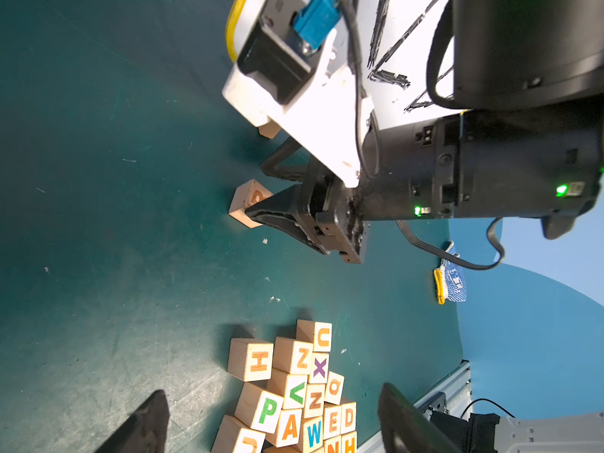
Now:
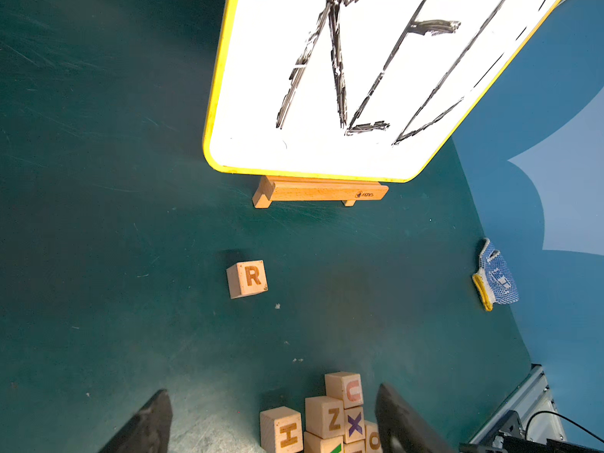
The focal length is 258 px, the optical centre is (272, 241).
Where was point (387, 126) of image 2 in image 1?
[407, 85]
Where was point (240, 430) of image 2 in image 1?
[209, 351]
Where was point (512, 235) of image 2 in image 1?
[472, 243]
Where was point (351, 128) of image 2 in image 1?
[376, 72]
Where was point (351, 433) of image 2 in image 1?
[315, 375]
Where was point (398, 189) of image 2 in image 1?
hidden
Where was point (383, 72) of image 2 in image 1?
[424, 14]
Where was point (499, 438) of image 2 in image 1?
[428, 411]
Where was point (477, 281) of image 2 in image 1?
[437, 276]
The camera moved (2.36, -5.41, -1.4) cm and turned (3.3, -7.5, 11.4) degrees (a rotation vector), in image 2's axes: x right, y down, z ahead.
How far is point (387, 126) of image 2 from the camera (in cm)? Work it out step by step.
Match in image 1: (407, 85)
Lens distortion: small, but non-square pixels can throw off triangulation
Depth: about 28.7 cm
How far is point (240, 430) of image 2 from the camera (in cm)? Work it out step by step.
Match in image 1: (209, 351)
Lens distortion: small, but non-square pixels can throw off triangulation
Depth: about 24.0 cm
